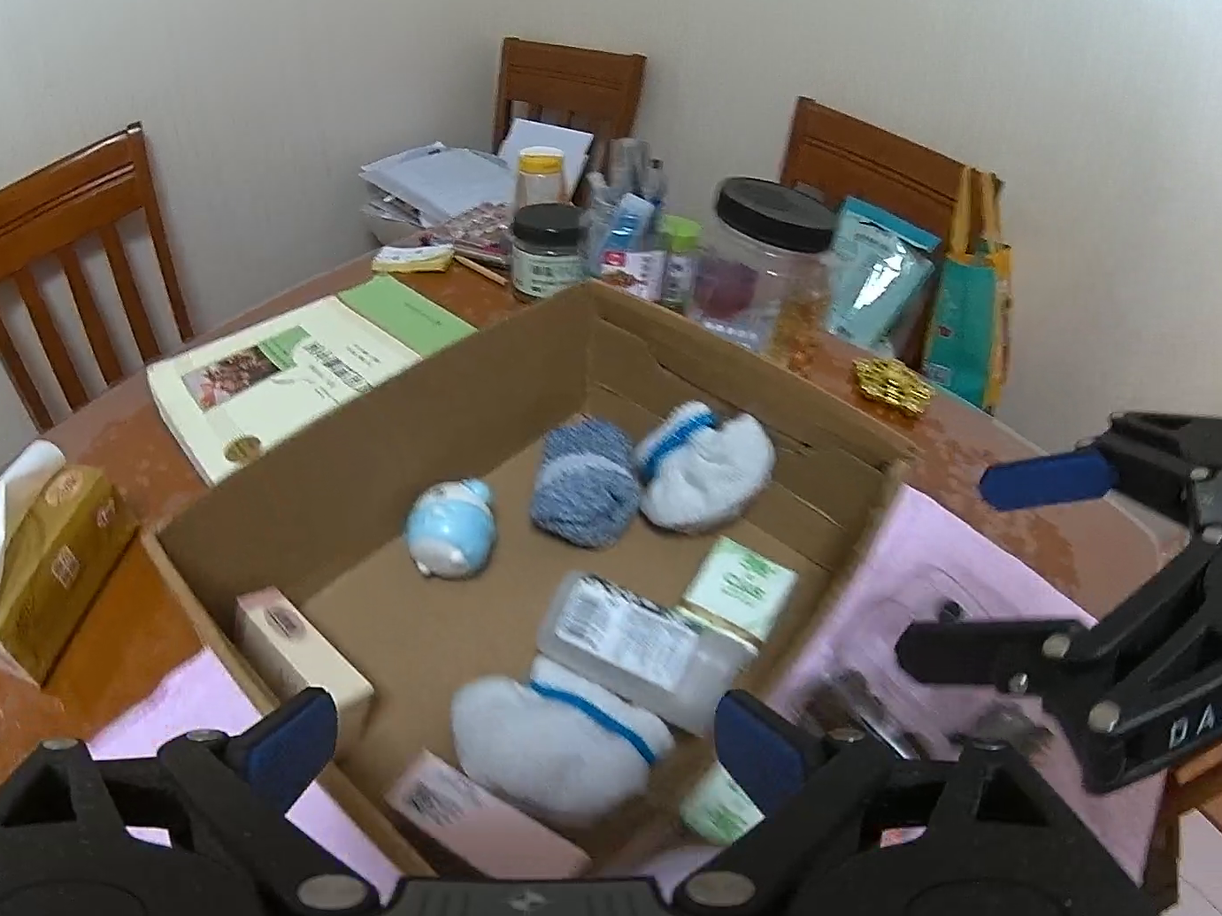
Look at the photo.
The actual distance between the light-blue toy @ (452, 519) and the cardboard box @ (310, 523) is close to 71 mm.
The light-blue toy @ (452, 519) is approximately 45 mm in width.
